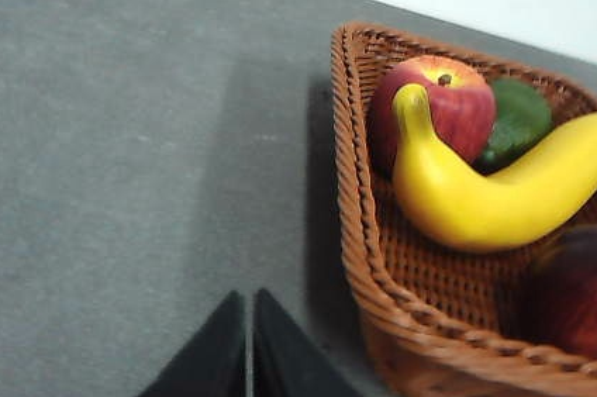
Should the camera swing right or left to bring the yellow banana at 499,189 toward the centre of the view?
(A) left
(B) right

(B) right

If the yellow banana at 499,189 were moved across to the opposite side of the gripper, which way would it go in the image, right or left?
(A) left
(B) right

(A) left

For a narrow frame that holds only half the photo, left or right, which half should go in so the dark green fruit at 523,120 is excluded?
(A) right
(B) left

(B) left

